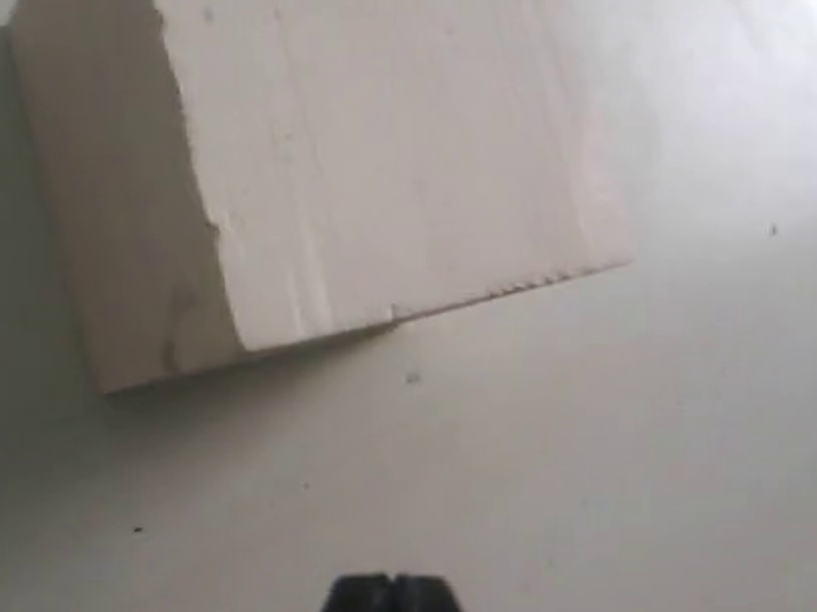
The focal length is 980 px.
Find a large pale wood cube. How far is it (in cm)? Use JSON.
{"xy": [304, 141], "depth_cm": 14.3}
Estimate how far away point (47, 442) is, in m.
0.200
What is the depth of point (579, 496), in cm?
26.9
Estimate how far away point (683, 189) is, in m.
0.301
